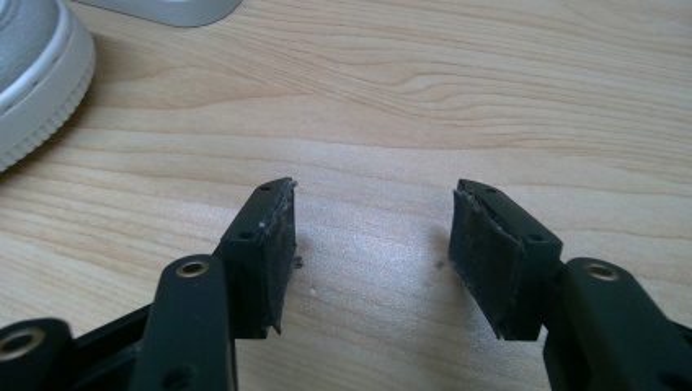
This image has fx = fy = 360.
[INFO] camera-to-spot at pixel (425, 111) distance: 14 centimetres
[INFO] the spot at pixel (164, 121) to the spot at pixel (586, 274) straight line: 14 centimetres
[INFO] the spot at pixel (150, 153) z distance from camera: 13 centimetres
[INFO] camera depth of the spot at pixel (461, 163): 12 centimetres
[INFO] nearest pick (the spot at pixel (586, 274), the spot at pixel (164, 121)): the spot at pixel (586, 274)
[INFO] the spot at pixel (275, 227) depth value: 7 centimetres
